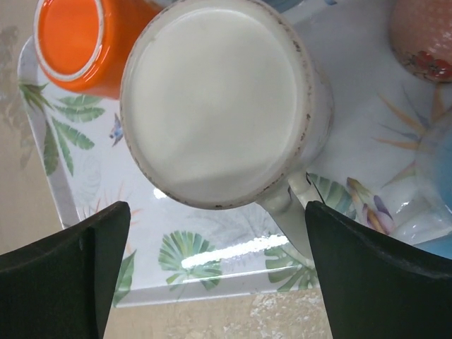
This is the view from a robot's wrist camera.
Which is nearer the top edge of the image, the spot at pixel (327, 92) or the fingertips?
the spot at pixel (327, 92)
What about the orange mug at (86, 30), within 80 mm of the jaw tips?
no
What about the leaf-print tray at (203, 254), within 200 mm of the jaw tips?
yes
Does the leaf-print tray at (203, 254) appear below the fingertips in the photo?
yes
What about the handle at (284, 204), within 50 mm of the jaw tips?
yes
